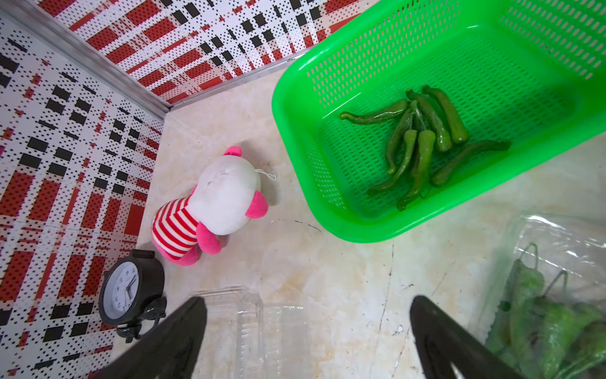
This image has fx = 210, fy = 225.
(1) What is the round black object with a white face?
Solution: It looks like a small clock or dial gauge.
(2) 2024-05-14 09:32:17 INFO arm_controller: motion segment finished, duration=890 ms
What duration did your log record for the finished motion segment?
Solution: The log recorded a duration of 890 ms.
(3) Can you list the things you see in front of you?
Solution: Basket, green peppers, plush toy, round dial, clear plastic containers
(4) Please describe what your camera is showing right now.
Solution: A pale marbled surface holds a green basket with several peppers, a striped plush toy, a black round dial and clear plastic containers, one with more peppers inside, beside patterned perforated panels.
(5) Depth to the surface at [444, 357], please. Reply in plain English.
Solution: Judging by eye, the surface at [444, 357] is 7.2cm from the camera.
